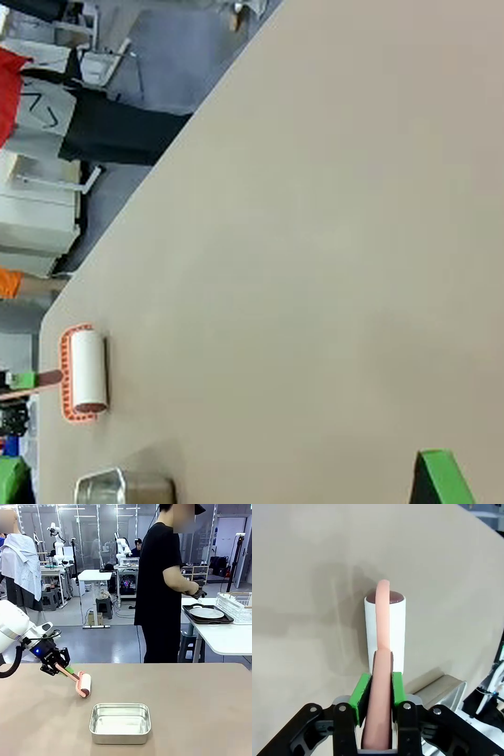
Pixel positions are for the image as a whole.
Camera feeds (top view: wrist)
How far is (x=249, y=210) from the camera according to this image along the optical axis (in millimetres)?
563

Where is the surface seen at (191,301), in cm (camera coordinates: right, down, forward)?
(-5.8, 4.7, 64.2)

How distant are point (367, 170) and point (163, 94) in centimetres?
311.2

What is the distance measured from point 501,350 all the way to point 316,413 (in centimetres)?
16.1

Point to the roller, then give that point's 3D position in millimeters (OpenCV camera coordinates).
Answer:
(84,373), at (-215, 156, 837)

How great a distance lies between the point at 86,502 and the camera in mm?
718

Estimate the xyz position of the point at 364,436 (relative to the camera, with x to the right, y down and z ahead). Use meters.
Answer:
(0.068, 0.110, 0.390)

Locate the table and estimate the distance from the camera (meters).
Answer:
[420,210], 0.376 meters

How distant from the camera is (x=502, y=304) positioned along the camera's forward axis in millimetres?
313

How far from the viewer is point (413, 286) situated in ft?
1.223

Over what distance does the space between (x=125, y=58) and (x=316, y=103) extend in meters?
3.830

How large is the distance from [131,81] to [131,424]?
3.486m

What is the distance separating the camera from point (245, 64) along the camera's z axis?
603 millimetres

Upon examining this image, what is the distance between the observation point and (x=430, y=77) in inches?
15.01

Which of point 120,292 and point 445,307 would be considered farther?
point 120,292

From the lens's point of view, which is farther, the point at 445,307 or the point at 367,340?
the point at 367,340

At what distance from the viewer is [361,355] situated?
1.330 feet

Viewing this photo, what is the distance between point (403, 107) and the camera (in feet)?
1.314

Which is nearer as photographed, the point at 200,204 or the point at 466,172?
the point at 466,172
